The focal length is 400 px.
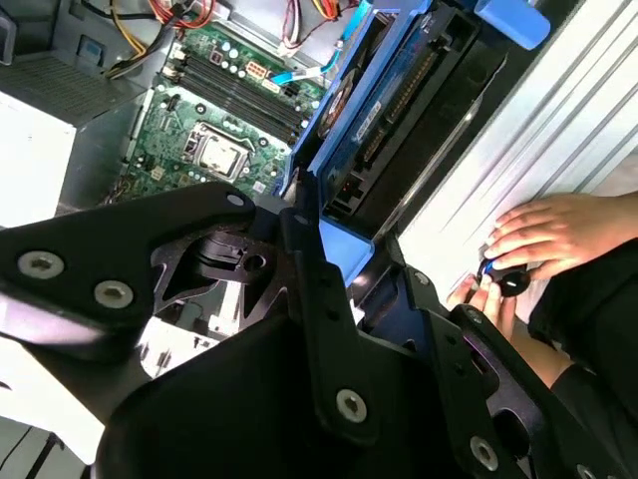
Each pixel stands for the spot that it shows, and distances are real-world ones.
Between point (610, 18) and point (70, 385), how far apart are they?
54.2cm

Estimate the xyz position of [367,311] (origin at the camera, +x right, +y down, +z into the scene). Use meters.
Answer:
(0.017, 0.025, 0.132)

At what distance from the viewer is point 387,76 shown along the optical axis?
0.132m

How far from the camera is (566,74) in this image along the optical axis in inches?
16.89

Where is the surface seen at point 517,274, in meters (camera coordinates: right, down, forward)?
(0.259, 0.048, 0.506)

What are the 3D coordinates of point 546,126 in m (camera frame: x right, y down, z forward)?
(0.268, -0.130, 0.457)

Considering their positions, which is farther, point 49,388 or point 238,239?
point 238,239

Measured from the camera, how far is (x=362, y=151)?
5.34 inches

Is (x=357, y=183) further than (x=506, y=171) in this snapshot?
No

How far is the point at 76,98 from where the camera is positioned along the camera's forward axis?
32.8 cm

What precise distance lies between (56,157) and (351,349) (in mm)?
317

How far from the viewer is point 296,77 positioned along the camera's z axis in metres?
0.364

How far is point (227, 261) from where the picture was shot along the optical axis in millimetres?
108

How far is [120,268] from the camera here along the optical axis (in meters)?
0.071

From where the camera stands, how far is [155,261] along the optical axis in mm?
85

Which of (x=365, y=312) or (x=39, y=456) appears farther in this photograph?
(x=39, y=456)

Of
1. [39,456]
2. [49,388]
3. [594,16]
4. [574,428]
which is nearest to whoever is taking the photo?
[49,388]

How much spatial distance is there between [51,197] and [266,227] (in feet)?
0.940

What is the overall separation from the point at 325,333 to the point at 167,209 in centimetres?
4.6

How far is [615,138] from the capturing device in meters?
0.464

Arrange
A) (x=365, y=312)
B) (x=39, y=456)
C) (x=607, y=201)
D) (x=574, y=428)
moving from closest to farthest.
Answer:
1. (x=574, y=428)
2. (x=365, y=312)
3. (x=607, y=201)
4. (x=39, y=456)

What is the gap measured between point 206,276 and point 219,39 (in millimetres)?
359

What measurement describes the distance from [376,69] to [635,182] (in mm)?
628
